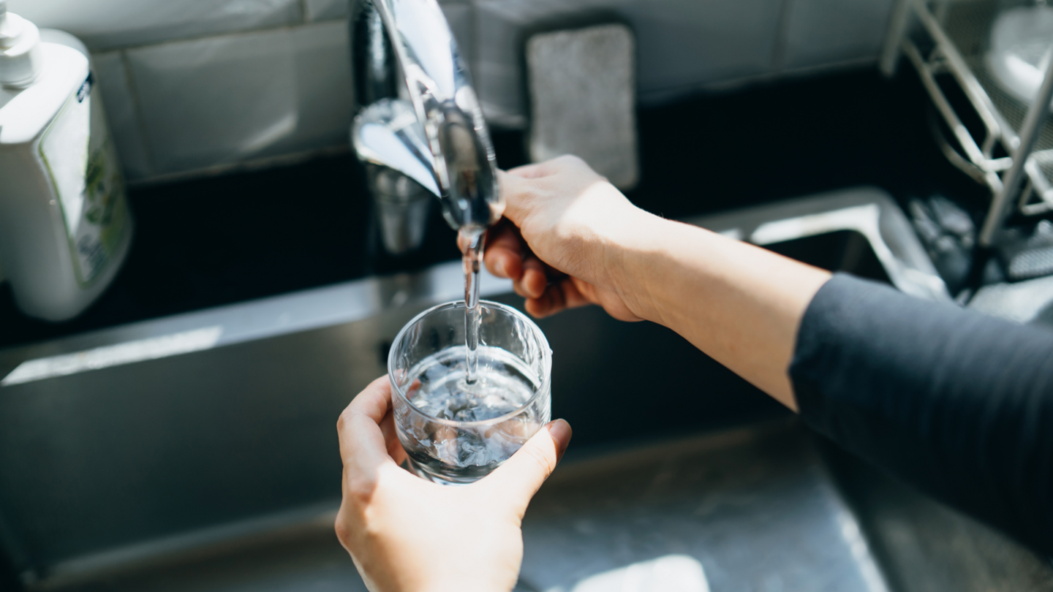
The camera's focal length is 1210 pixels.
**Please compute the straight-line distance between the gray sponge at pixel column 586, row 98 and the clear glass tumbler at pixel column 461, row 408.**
0.253 metres

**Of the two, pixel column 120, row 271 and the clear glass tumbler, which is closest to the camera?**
the clear glass tumbler

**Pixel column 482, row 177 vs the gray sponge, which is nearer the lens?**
pixel column 482, row 177

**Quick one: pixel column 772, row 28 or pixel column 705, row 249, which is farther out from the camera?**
pixel column 772, row 28

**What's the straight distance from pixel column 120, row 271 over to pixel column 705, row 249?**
0.356 metres

